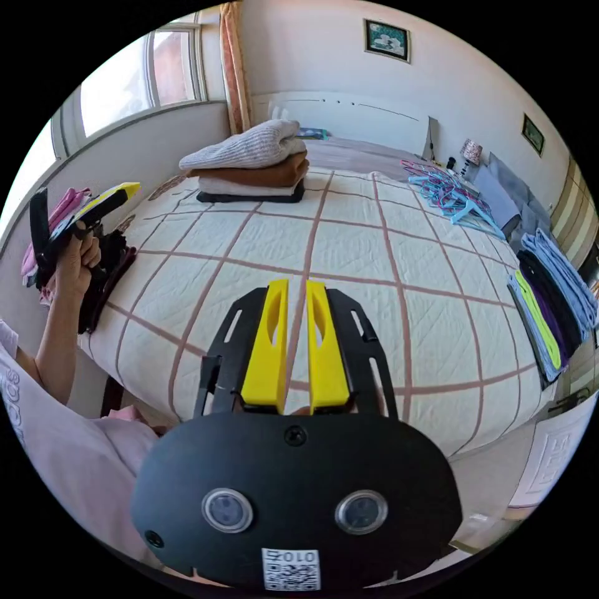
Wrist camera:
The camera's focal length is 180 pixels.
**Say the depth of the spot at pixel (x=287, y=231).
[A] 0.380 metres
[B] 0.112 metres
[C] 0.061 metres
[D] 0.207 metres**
[A]

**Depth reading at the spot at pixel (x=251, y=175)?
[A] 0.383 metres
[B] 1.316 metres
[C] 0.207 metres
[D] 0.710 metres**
[A]

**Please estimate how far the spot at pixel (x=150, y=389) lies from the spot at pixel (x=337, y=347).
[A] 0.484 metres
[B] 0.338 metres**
[B]

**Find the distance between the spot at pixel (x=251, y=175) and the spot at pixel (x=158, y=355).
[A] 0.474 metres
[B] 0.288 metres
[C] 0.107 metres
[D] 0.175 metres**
[A]

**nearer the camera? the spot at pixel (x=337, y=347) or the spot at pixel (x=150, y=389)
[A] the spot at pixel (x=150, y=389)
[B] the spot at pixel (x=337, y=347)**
[B]

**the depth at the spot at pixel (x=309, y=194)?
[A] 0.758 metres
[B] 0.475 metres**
[B]

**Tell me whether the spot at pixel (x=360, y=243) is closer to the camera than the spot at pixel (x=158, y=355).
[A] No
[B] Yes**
[A]

